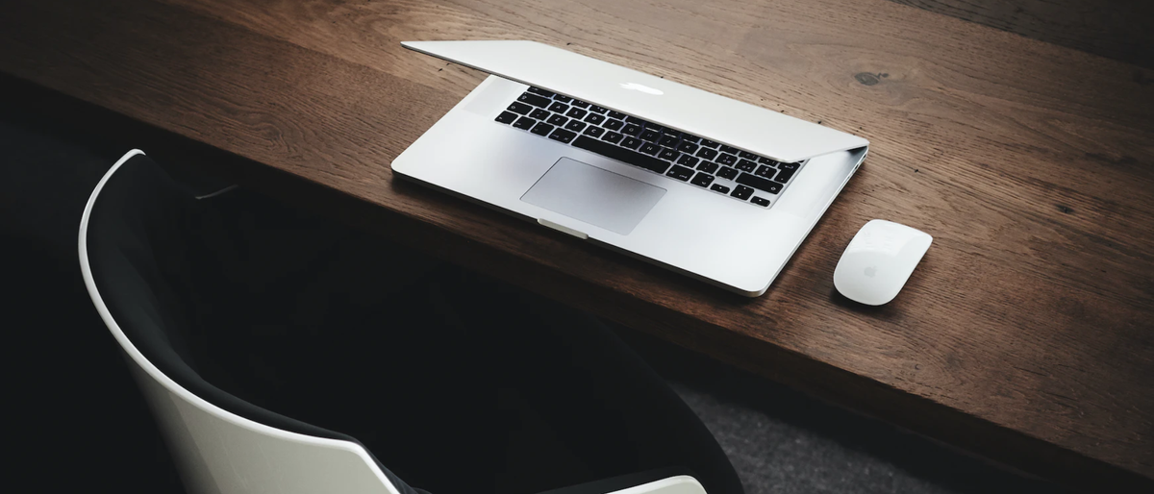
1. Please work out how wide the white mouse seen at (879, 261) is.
5.7 cm.
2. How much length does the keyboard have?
26.3 cm.
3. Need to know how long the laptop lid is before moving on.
40.4 cm.
